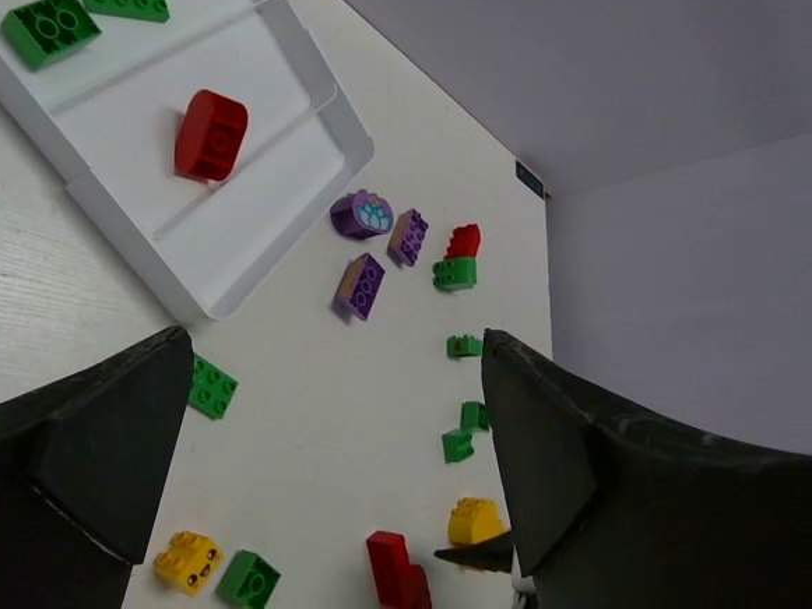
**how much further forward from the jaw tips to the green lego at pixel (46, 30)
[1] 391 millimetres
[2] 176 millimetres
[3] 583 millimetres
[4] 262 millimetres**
[4]

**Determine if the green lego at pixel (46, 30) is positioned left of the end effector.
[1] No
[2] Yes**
[2]

